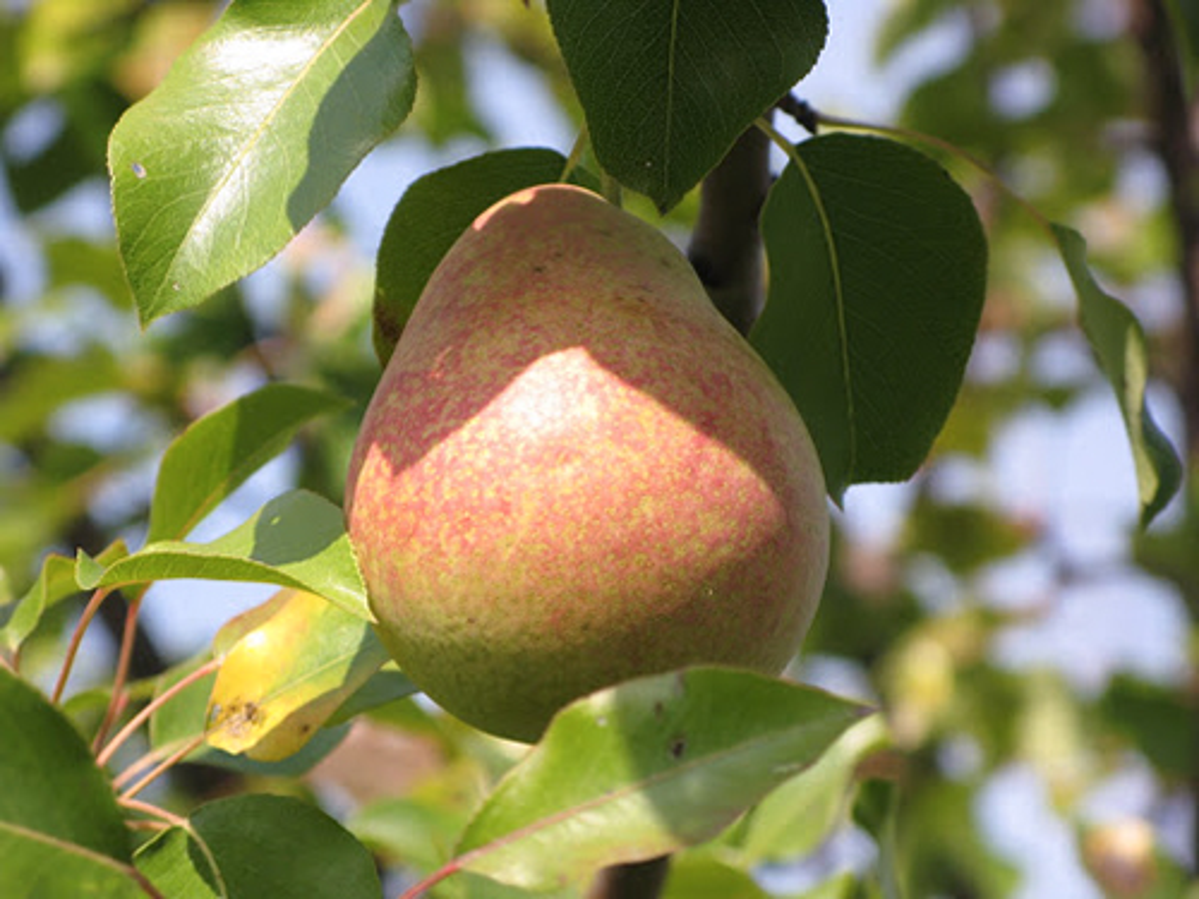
In the real scene, the yellow-green pear at <581, 473> and the green leaf at <871, 303> are separated by 106mm, point to point.
In the real scene, pixel <749, 526> and pixel <490, 492> are separated by 39mm, point to point.
In the real scene, pixel <217, 140> and pixel <581, 526> are separated by 95mm, point to point.
Relative to the camera, the green leaf at <871, 303> sits at a depth of 444mm.
From the look of it, the yellow-green pear at <581, 473> is 357mm from the camera.
Pixel <490, 492> lies at roughly 359mm from the camera.
